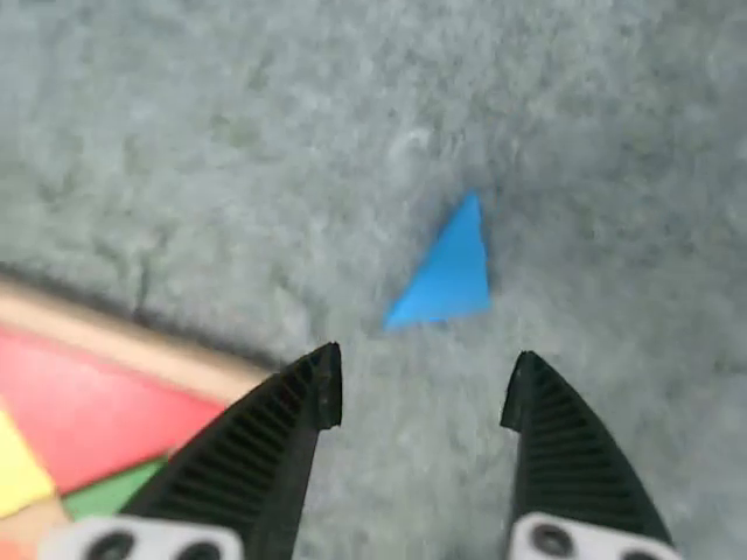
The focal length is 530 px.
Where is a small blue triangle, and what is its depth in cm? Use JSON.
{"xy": [447, 270], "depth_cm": 15.8}
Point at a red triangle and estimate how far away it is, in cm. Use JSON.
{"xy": [104, 410], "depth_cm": 17.3}
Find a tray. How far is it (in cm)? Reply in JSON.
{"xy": [140, 340], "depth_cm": 16.4}
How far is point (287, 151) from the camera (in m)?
0.157
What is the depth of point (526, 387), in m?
0.110
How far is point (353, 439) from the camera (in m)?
0.185
